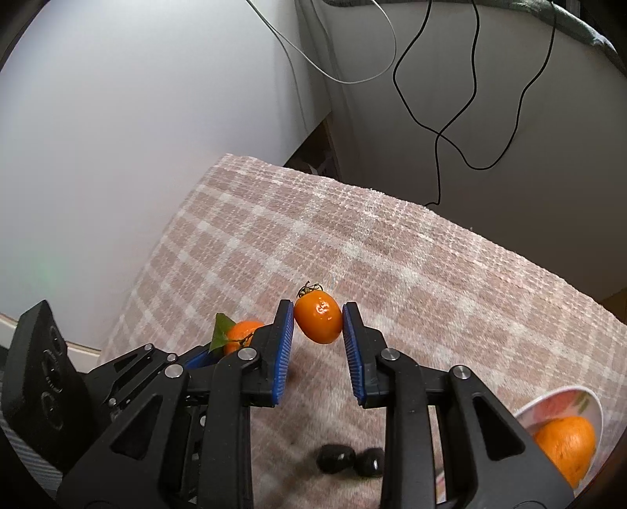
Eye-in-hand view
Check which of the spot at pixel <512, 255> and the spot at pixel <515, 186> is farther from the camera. The spot at pixel <515, 186>
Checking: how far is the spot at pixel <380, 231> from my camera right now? Approx. 18.3 centimeters
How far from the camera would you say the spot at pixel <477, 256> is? Approx. 15.5 centimeters
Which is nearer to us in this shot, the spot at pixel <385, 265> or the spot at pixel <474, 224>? The spot at pixel <385, 265>
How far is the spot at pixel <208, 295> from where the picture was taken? Approx. 19.8 centimeters
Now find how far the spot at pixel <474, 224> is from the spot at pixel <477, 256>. Approx. 42.7 centimeters
